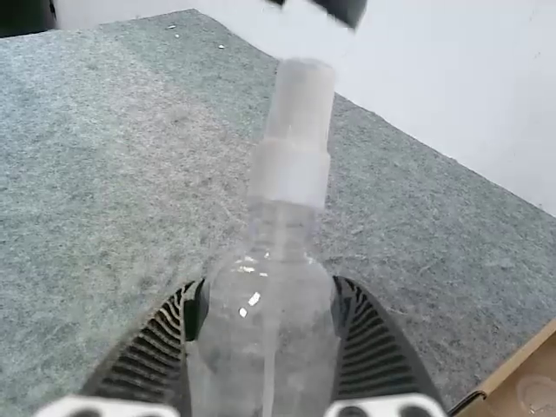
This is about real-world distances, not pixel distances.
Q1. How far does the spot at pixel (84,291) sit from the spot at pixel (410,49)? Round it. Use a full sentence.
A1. As the crow flies, the spot at pixel (410,49) to the spot at pixel (84,291) is 0.41 m.

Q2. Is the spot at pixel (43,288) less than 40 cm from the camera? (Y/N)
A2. Y

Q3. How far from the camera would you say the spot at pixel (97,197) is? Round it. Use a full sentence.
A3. From the lens, the spot at pixel (97,197) is about 0.29 m away.

